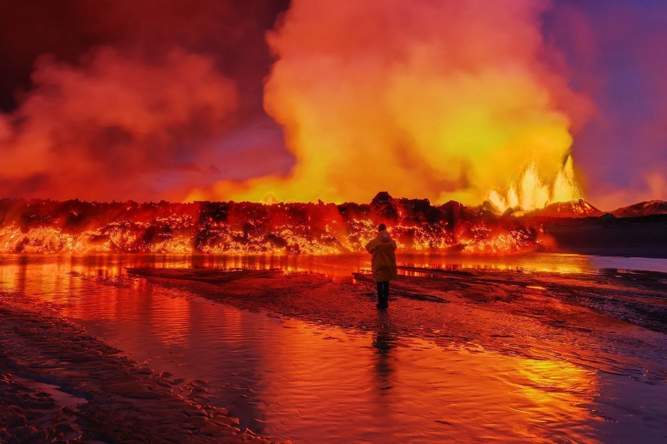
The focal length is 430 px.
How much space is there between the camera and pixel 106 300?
1074cm

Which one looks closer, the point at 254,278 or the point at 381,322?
the point at 381,322

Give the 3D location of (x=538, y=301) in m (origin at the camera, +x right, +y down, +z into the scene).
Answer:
(5.67, 2.20, 11.91)

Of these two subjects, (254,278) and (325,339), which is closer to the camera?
(325,339)

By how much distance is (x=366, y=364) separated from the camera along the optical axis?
5691 mm

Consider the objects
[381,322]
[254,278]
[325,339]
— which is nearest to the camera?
[325,339]

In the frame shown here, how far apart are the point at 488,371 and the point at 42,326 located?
7.35 m

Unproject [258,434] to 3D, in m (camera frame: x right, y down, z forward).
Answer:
(-0.63, 1.78, 3.61)

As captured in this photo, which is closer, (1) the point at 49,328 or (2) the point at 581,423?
(2) the point at 581,423

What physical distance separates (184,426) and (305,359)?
7.84ft

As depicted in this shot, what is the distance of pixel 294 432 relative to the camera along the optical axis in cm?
365

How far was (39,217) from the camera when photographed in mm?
40469

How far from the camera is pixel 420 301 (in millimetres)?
11555

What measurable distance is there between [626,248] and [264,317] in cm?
4362

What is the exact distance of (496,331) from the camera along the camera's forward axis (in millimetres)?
7988

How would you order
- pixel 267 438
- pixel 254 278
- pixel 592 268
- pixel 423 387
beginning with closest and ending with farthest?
pixel 267 438
pixel 423 387
pixel 254 278
pixel 592 268

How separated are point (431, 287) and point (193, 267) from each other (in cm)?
1291

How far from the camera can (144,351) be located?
6086 mm

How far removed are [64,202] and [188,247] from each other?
46.0 feet

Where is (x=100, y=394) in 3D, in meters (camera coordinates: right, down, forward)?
(-2.36, 1.75, 4.35)

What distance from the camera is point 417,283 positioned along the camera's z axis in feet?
52.3

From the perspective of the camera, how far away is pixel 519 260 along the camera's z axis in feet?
99.0

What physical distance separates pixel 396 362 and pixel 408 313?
402cm
